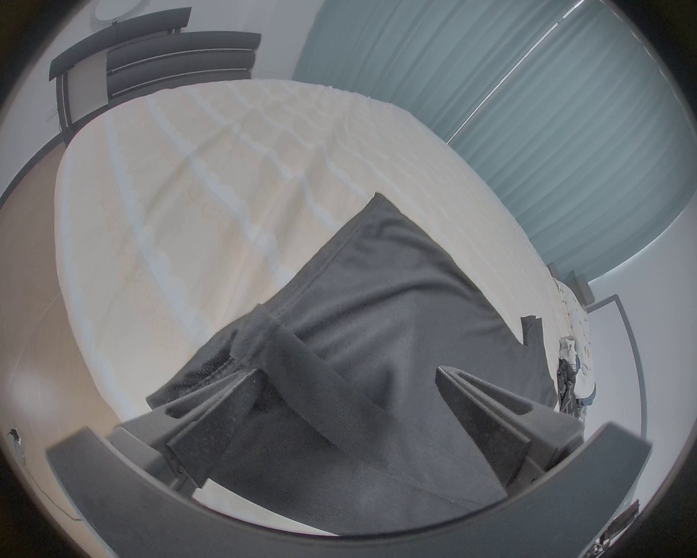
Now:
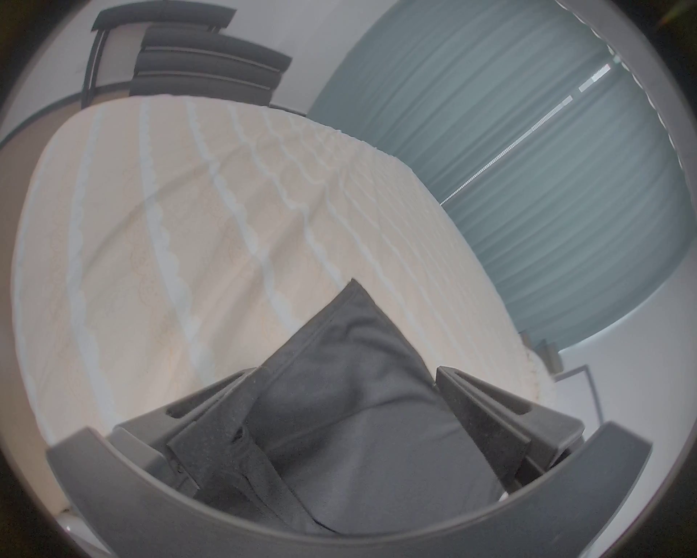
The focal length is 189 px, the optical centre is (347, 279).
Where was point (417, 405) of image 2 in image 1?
[455, 297]
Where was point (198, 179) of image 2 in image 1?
[226, 137]
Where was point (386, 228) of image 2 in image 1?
[396, 159]
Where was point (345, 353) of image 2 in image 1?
[383, 245]
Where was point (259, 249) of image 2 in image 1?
[294, 175]
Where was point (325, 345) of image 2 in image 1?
[365, 239]
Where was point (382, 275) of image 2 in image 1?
[401, 193]
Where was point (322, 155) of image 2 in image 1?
[322, 108]
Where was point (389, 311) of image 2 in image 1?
[413, 220]
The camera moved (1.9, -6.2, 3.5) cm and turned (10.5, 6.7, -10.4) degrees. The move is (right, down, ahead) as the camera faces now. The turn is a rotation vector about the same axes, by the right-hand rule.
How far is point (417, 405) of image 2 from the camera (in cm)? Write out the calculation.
In image 1: (455, 297)
Lens distortion: too large to triangulate
Estimated depth ≈ 18.8 cm
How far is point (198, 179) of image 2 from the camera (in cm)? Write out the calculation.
In image 1: (226, 137)
Lens distortion: too large to triangulate
Estimated depth ≈ 15.4 cm
